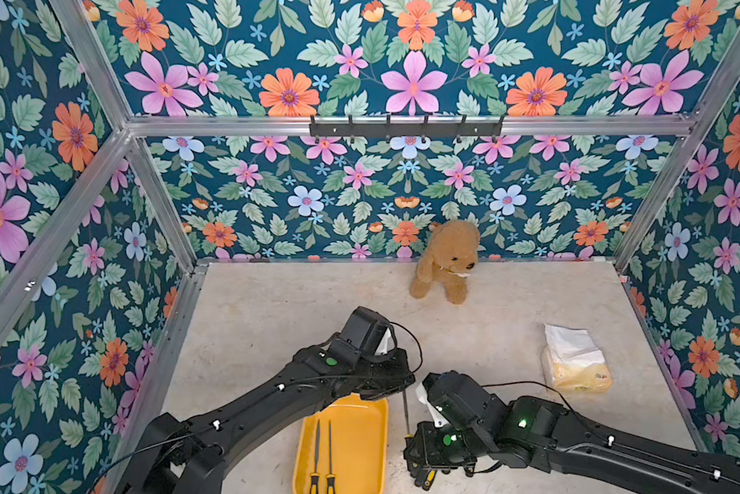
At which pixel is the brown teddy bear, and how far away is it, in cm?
(449, 258), 101.8 cm
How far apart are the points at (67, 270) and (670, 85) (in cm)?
121.3
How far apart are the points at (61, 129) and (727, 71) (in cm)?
122.8
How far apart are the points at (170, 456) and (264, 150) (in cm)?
73.4
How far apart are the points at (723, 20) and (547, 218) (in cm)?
49.5
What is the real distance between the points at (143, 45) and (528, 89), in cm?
74.5
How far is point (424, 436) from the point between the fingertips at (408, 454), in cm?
10.9
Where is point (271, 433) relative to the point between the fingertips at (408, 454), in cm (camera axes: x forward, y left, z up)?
-21.8, 17.8, 9.9
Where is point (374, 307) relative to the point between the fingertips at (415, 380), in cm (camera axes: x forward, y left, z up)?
29.8, 8.0, 13.2
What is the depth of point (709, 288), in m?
0.94
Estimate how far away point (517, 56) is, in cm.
85.8
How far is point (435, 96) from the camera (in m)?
0.92
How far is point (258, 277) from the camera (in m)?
1.20
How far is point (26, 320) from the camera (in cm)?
72.4
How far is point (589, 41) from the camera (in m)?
0.84
